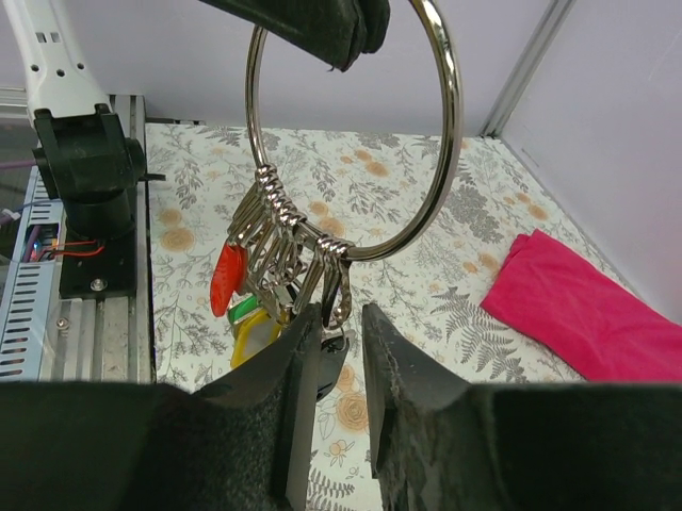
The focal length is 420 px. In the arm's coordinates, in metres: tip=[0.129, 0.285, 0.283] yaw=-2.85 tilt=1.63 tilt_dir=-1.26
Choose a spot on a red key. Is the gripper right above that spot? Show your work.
Red key: at (230, 268)
Spot straight below the gripper: (342, 312)
Offset right in the picture ≈ -0.045 m
Offset up in the picture ≈ 0.035 m
Picture right, in the arm's axes = (cos(yaw), sin(yaw)) = (cos(-2.85), sin(-2.85)) = (-0.958, -0.287)
Picture up, in the arm's axes = (-sin(yaw), cos(yaw)) = (0.287, -0.958)
Move = offset right * picture right + offset up * picture up = -0.045 * (-0.958, -0.287) + 0.035 * (0.287, -0.958) = (0.053, -0.021) m
Goal = tip + move = (0.129, 0.285) + (0.053, -0.021) = (0.182, 0.264) m
Distance to move = sqrt(0.053^2 + (-0.021)^2) = 0.057 m
Lined up (within 0.02 m)? 0.057 >= 0.02, so no
